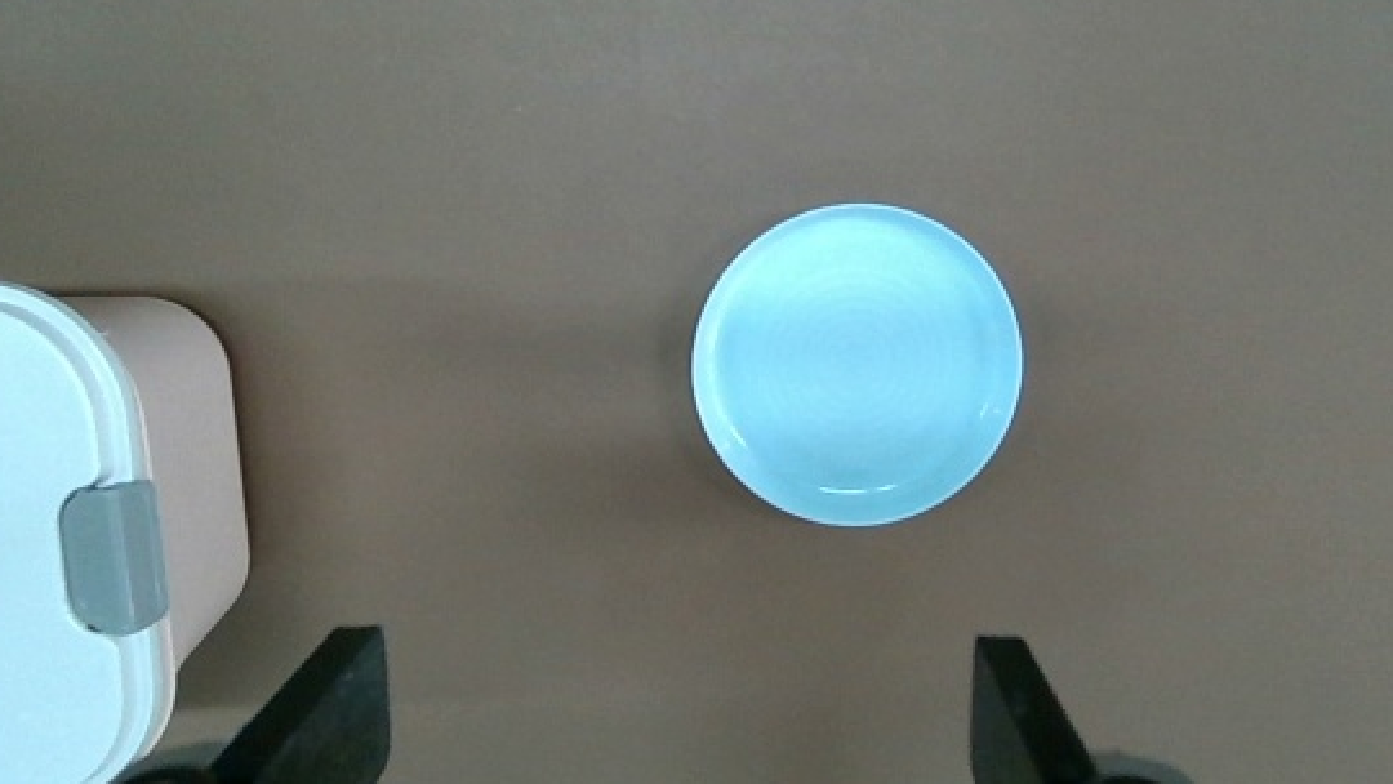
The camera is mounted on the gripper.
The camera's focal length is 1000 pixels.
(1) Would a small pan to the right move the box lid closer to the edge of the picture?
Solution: Yes.
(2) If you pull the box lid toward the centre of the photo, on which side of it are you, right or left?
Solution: Right.
